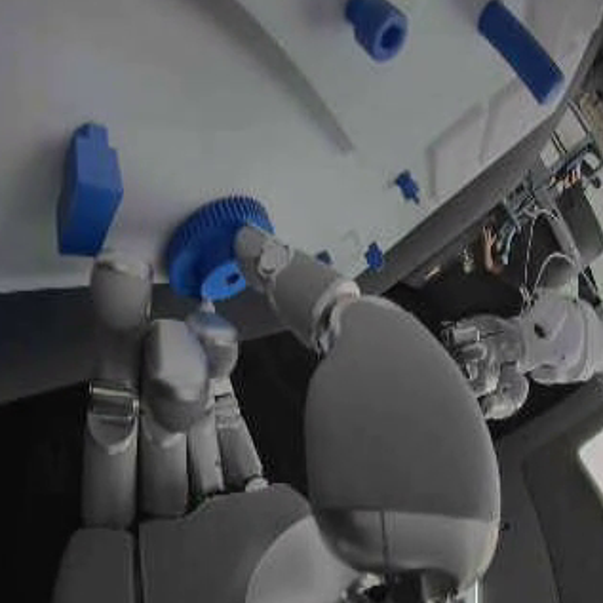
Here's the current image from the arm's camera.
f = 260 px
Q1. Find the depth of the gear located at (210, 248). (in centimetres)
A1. 11.1 cm

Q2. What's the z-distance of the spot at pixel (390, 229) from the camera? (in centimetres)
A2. 28.4 cm

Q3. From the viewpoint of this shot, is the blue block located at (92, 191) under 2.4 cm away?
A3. No

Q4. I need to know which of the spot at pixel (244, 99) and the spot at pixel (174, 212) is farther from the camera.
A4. The spot at pixel (174, 212)

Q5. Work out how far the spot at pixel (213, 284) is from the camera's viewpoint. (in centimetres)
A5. 12.3 cm

